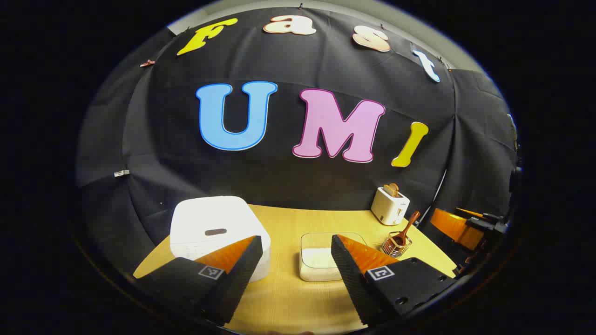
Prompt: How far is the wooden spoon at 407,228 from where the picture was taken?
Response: 39.1 cm

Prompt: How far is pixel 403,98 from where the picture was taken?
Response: 47.0 cm

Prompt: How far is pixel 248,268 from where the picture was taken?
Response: 9.6 cm

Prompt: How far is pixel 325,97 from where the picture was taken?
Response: 48.2 cm

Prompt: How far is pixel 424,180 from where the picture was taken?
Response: 66.2 cm

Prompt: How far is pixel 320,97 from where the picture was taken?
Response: 48.1 cm

